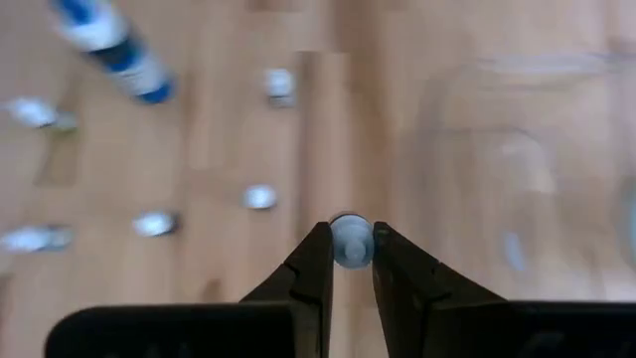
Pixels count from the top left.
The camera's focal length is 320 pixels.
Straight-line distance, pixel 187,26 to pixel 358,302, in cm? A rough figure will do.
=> roughly 29 centimetres
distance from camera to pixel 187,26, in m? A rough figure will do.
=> roughly 0.29 metres
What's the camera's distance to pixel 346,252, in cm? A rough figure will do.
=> roughly 10 centimetres
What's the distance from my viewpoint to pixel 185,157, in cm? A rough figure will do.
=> roughly 28 centimetres
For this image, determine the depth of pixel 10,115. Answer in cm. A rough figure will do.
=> roughly 27 centimetres
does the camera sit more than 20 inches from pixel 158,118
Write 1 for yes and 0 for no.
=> 0
